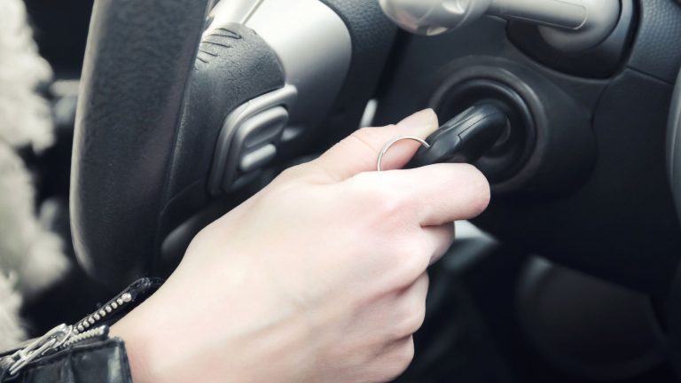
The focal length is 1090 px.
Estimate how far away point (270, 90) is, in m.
0.528
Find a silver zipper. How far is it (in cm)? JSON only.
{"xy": [67, 334], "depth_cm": 45.8}
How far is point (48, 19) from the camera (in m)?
0.643
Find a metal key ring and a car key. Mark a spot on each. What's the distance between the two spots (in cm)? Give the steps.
Metal key ring: pixel (395, 142), depth ≈ 48.9 cm
Car key: pixel (463, 136), depth ≈ 49.0 cm
Gap in the image plane ≈ 3.0 cm
Depth gap = 49.0 − 48.9 = 0.1 cm
Total distance = √(gap in the image plane² + depth gap²) = √(3.0² + 0.1²) = 3.0 cm
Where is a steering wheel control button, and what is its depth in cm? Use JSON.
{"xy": [250, 139], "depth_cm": 52.6}
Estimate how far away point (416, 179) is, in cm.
45.9
